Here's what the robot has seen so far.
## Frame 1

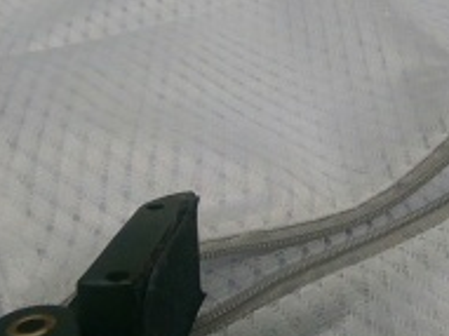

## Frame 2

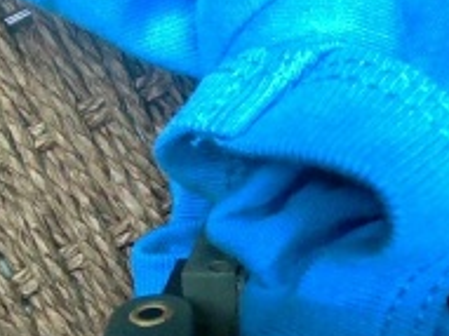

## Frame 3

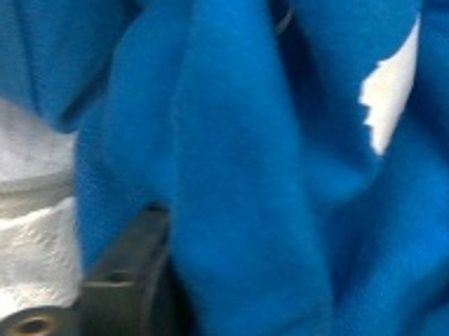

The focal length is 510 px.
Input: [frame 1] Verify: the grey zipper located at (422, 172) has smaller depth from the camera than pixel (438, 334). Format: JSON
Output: {"answer": false}
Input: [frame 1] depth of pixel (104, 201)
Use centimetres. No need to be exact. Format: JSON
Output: {"answer_cm": 14}
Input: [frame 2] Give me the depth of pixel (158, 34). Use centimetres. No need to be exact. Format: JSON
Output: {"answer_cm": 10}
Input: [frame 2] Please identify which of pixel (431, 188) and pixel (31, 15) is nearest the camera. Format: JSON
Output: {"answer": "pixel (431, 188)"}
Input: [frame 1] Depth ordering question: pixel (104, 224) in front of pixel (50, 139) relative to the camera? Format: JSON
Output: {"answer": true}
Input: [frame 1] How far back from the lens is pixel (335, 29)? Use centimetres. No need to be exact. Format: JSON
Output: {"answer_cm": 19}
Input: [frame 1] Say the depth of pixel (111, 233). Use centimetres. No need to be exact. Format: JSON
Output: {"answer_cm": 13}
